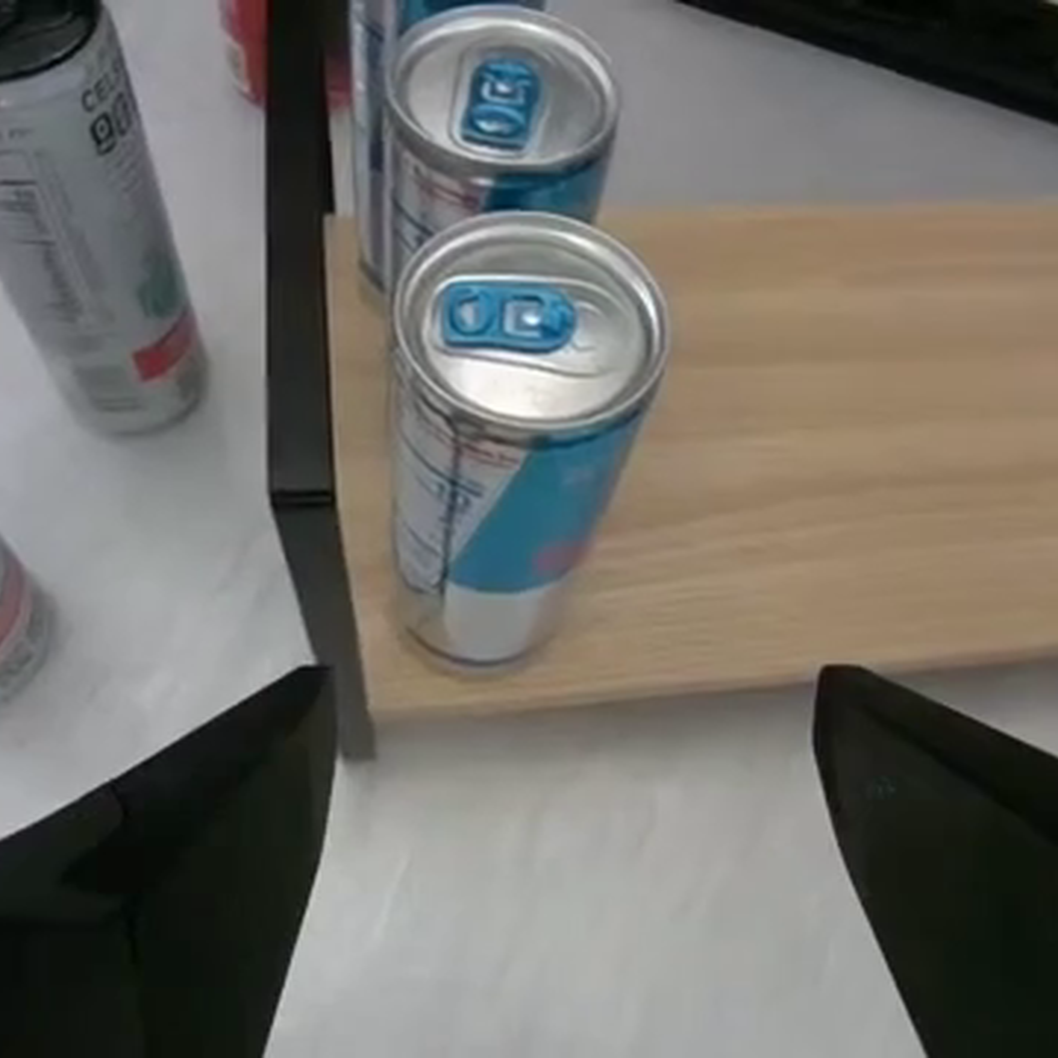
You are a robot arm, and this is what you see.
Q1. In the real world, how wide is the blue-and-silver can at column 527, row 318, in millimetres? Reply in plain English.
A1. In reality, the blue-and-silver can at column 527, row 318 is 48 millimetres wide.

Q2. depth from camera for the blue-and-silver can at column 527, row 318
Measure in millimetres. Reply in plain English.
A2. The camera is separated from the blue-and-silver can at column 527, row 318 by 178 millimetres.

